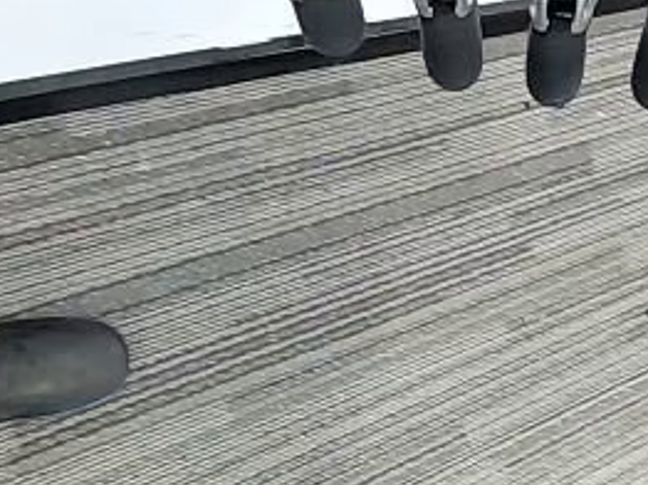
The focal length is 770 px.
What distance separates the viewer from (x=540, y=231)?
0.63 metres

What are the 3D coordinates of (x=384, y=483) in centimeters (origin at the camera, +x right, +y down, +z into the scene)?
(4.5, 18.2, 58.0)

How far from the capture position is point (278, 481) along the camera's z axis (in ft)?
1.86

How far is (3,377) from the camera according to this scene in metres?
0.52

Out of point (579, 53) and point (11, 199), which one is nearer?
point (579, 53)

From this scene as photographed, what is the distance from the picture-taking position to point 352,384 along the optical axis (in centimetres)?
58.6

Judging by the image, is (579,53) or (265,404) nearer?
(579,53)

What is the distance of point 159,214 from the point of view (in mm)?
577

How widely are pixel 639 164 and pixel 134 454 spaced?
47.0 cm

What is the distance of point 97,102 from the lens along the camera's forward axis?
0.58 metres

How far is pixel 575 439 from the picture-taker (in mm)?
615

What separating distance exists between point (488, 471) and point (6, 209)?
1.264 ft

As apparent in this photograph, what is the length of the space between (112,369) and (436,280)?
23.6 centimetres

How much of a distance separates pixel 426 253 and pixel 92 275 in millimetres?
234

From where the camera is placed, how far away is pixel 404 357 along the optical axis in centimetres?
59.6

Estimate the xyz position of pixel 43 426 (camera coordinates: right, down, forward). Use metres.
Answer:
(-0.174, 0.120, 0.547)

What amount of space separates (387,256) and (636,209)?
23.8cm

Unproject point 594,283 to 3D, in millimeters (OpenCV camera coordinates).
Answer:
(231, 34, 637)

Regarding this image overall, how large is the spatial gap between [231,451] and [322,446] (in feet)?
0.21

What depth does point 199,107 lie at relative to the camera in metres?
0.59

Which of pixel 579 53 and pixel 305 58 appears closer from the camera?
pixel 579 53
